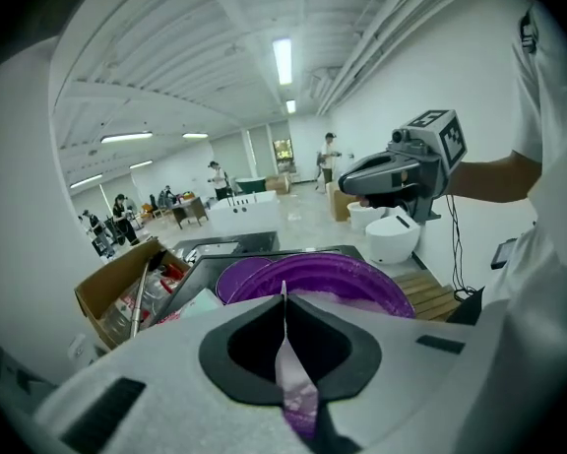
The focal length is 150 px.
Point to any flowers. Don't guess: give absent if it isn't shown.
absent
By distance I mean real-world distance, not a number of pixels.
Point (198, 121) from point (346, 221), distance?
178 inches.
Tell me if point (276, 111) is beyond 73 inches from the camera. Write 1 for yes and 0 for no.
1
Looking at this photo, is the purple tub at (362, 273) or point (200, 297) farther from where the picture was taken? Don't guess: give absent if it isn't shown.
Point (200, 297).
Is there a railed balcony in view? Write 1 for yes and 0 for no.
0
